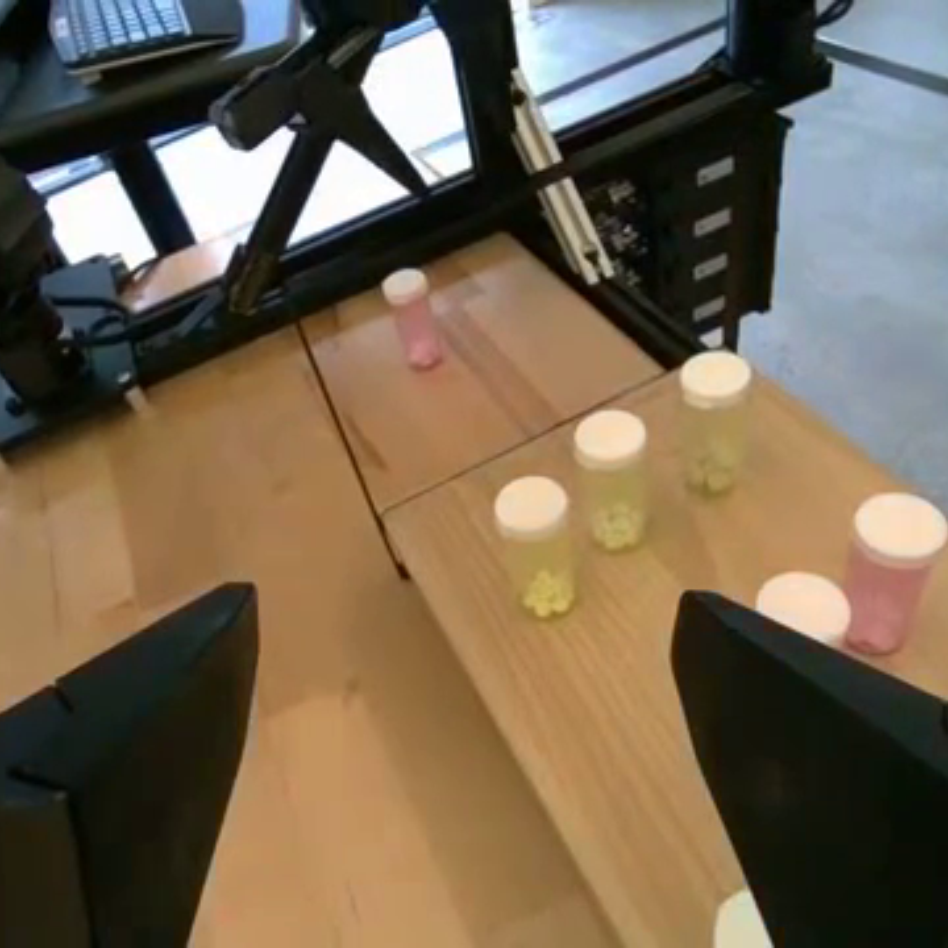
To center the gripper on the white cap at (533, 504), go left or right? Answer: right
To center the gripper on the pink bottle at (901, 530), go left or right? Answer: right
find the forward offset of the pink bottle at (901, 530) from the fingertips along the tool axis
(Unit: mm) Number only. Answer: 151
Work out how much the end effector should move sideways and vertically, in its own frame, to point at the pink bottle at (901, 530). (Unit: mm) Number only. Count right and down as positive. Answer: (151, 50)
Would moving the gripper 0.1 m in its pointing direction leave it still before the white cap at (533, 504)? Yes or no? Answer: yes
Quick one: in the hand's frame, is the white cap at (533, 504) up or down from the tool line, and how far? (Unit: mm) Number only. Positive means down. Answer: 59
